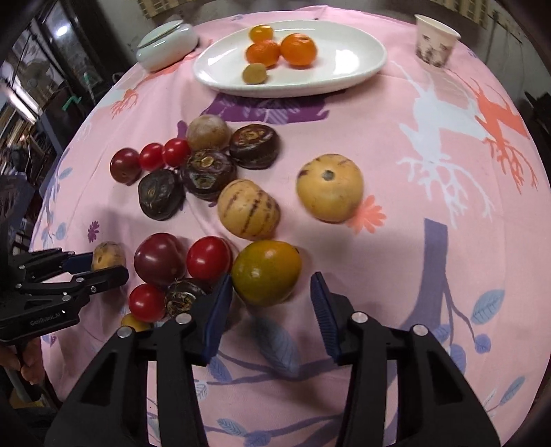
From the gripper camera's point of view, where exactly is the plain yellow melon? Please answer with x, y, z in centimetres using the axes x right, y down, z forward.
3.4, -2.3, 12.5
